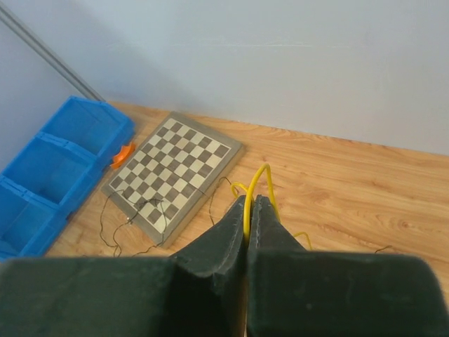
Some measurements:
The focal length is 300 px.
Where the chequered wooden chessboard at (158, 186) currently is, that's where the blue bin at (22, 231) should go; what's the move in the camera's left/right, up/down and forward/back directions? 42.1 cm right, 13.3 cm up, 11.5 cm back
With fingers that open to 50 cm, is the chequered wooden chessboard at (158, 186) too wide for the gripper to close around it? nope
